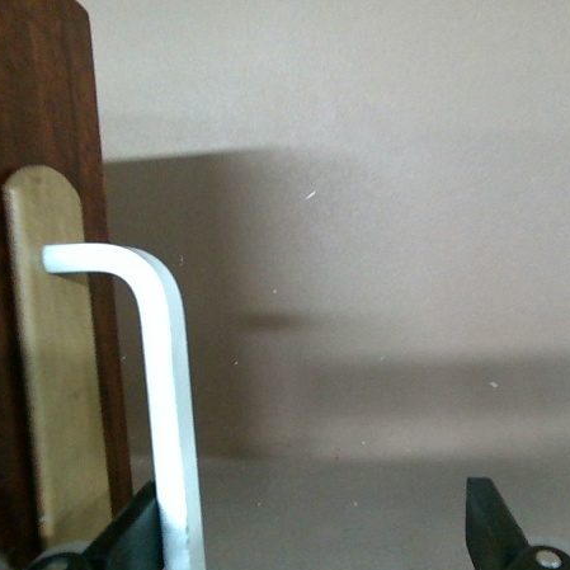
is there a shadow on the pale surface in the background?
yes, there's a dark shadow on it.
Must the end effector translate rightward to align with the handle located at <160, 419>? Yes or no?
no
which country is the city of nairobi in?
nairobi is in kenya.
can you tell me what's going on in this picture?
a white bent handle on a tan plate is fixed to a dark brown wooden panel, with black gripper fingers at the bottom and a plain pale surface behind.
